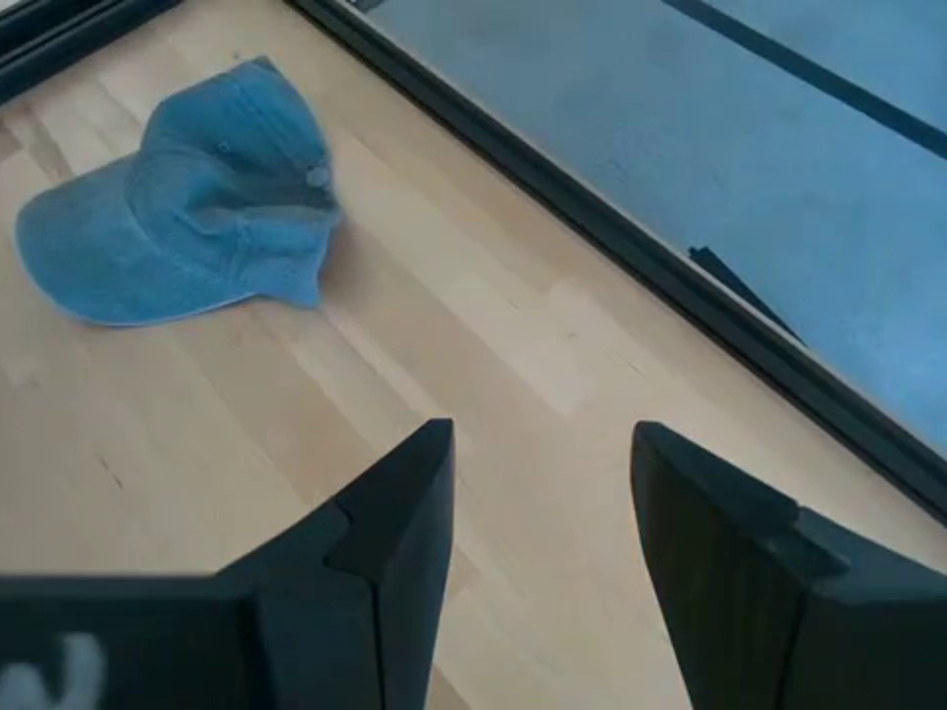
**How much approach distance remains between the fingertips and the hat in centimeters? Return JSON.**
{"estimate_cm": 29.3}

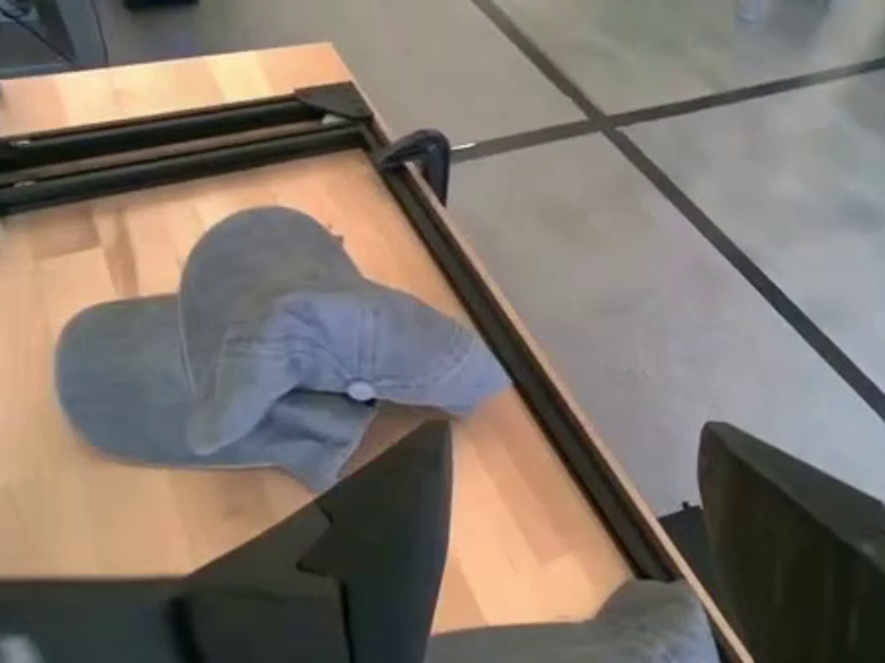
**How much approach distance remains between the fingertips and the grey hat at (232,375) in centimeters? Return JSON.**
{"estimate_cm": 23.2}

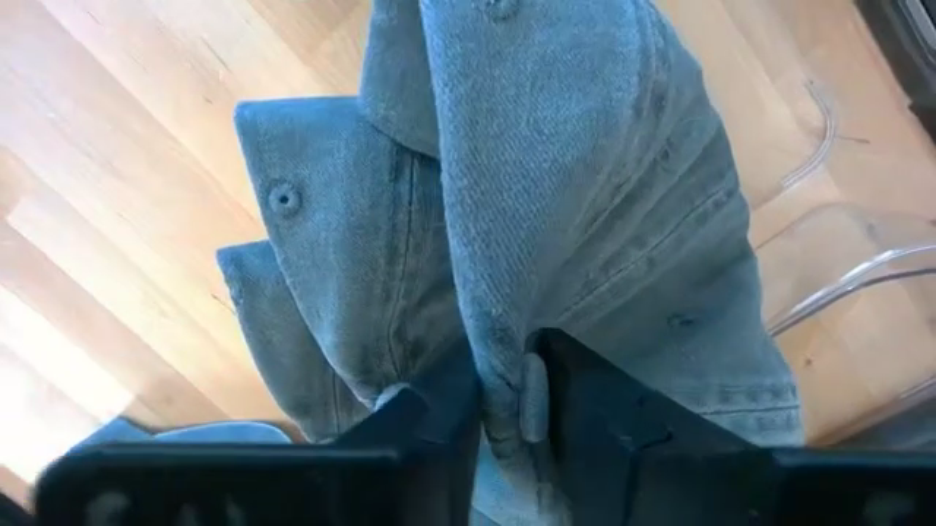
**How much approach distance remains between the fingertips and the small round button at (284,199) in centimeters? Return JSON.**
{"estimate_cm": 3.6}

